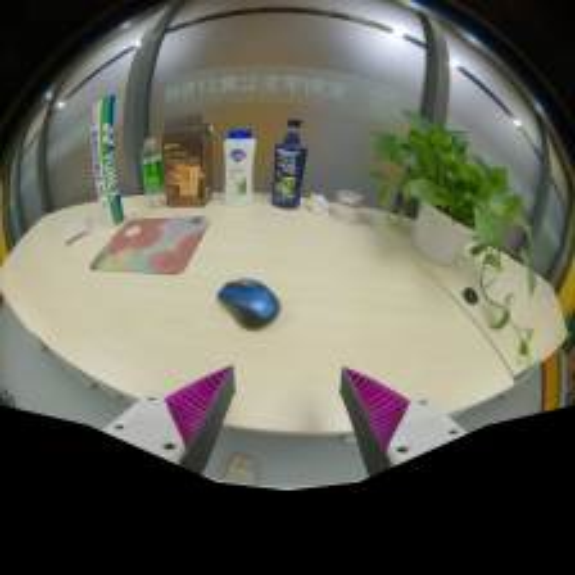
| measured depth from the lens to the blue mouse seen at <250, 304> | 28.0 cm |
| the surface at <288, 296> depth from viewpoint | 34.2 cm |
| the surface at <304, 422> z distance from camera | 20.8 cm |
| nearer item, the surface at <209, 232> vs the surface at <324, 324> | the surface at <324, 324> |
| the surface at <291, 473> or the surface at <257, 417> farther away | the surface at <291, 473> |
